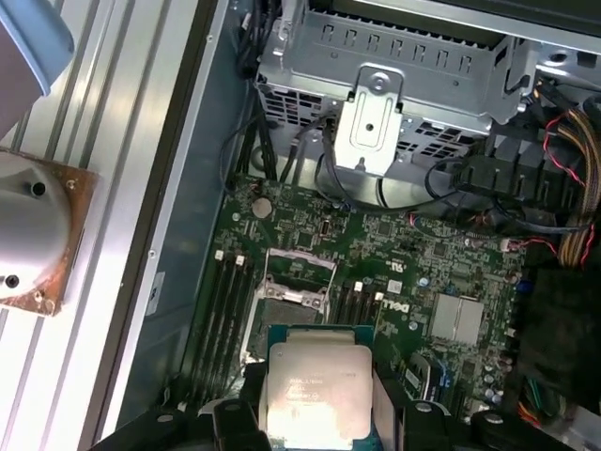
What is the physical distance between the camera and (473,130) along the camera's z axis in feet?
0.972

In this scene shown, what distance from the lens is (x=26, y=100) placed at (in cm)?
25.5

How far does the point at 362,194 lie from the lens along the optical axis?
0.388 metres

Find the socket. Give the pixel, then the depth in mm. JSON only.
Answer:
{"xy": [293, 314], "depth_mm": 363}

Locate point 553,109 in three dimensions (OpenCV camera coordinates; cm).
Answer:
(19.4, -9.1, 28.0)

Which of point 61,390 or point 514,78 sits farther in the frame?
point 61,390

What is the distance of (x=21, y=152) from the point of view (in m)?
0.400

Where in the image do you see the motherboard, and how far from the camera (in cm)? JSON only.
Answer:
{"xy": [413, 272], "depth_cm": 36.7}

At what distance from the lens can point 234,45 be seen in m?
0.297

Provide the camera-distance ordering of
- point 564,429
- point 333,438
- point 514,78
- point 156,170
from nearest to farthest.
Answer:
point 333,438, point 156,170, point 514,78, point 564,429

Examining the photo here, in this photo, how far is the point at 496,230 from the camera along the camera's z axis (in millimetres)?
369

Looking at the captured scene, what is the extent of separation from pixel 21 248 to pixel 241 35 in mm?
274

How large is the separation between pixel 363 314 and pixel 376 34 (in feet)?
0.810

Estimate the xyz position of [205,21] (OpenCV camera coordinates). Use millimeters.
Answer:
(-58, -130, 230)

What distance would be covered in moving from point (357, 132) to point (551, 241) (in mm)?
202

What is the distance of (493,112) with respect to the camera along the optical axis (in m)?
0.270

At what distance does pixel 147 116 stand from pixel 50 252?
0.564ft

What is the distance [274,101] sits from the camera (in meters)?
0.336

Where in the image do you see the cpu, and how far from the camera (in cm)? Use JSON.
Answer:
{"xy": [318, 390], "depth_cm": 15.1}

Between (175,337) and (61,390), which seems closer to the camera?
(175,337)
